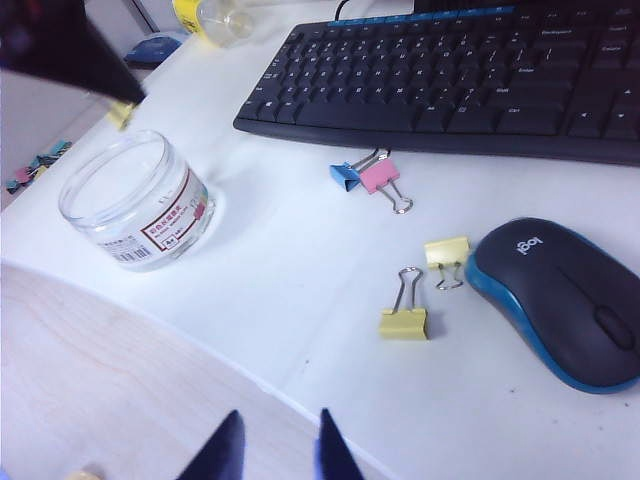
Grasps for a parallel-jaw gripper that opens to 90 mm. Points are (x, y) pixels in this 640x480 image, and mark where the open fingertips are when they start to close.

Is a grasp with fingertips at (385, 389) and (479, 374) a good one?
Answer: No

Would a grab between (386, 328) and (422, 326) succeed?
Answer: No

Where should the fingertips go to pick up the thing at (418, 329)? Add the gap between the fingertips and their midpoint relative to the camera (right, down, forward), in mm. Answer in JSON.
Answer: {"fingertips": [[357, 330], [455, 323]], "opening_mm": 55, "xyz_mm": [44, 50, 256]}

